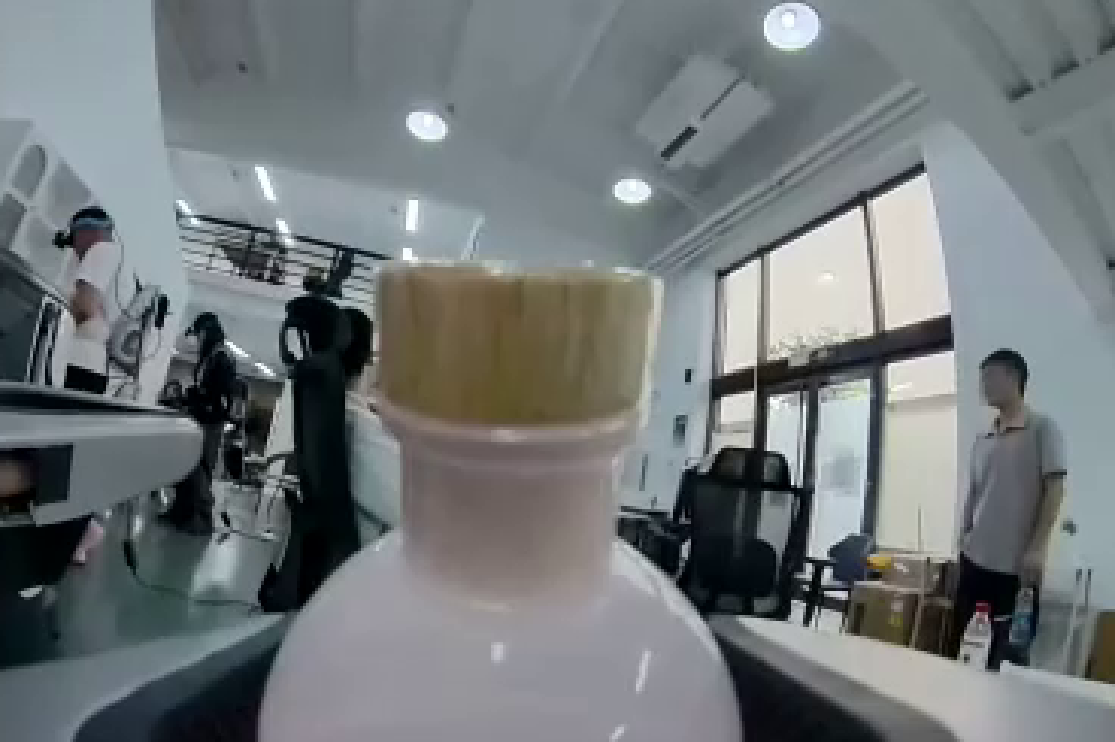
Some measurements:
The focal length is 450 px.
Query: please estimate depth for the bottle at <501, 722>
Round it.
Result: Maybe 2 in.
